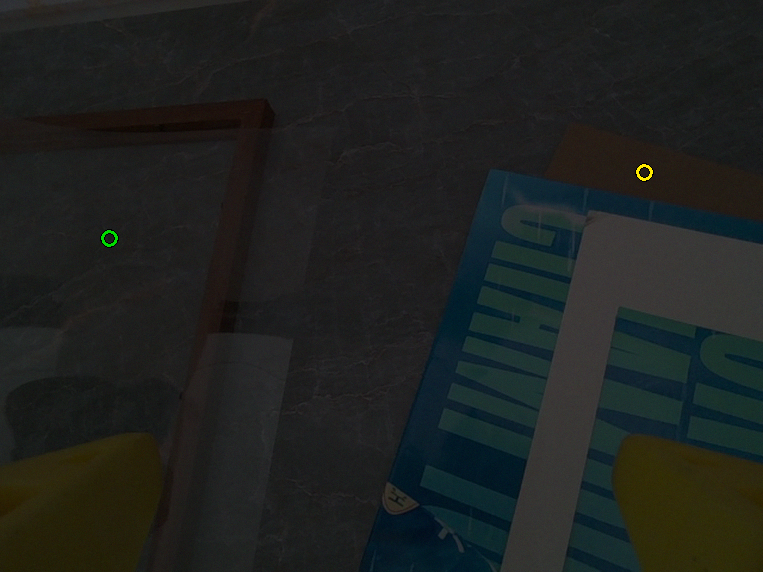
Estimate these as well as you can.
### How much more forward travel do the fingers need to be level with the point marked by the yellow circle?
Close to 18.9 centimeters.

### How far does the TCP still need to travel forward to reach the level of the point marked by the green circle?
Estimated 23.1 centimeters.

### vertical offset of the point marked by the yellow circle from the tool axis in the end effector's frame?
Approximately 1.5 centimeters up.

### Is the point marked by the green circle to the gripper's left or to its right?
It's left for the point marked by the green circle.

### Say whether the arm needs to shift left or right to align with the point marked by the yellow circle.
My answer: right.

